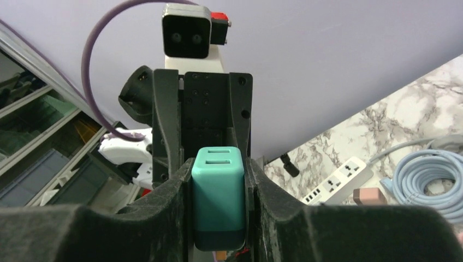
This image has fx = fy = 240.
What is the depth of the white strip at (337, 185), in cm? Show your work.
True span: about 5.6 cm
Edge pixels: (329, 176), (347, 197)
Span in pixels = sqrt((347 - 329)^2 + (197 - 176)^2) = 28 px
Distance from the camera = focal length * true span / span in pixels = 240 * 5.6 / 28 = 48.0 cm
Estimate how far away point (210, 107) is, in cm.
21.3
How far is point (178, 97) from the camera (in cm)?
19.2
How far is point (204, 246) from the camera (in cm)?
10.8
